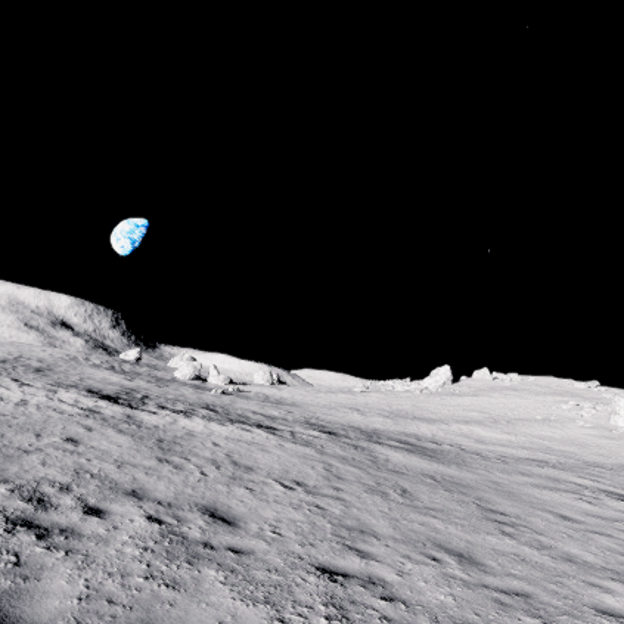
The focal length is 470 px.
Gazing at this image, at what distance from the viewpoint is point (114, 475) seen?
31.7 ft

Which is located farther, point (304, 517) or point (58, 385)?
point (58, 385)

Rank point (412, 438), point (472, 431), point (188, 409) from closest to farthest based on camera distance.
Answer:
point (188, 409)
point (412, 438)
point (472, 431)

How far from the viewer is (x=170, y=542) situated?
688 cm

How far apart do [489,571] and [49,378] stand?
25948 millimetres

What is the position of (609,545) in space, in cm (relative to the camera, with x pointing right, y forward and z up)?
(666, 1045, -517)

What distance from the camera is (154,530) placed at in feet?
23.7

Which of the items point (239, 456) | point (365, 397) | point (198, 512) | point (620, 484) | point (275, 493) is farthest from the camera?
point (365, 397)

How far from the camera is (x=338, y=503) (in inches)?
410

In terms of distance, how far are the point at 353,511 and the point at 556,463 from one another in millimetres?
17486

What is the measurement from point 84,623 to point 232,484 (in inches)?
232

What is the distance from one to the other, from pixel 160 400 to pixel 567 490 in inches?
752

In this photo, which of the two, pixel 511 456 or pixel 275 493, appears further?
pixel 511 456

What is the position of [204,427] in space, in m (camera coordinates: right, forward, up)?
(-3.83, 17.98, -4.16)

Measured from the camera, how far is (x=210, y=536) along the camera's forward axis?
7.35 metres

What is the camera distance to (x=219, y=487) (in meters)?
10.1

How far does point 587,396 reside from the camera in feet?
156

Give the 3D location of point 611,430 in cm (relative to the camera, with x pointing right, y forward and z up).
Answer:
(2258, 3458, -886)

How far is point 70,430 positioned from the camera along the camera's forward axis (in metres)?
13.2

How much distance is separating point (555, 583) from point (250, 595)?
206 inches

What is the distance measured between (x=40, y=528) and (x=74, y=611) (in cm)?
216

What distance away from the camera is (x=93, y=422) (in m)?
15.0

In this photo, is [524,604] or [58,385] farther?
[58,385]
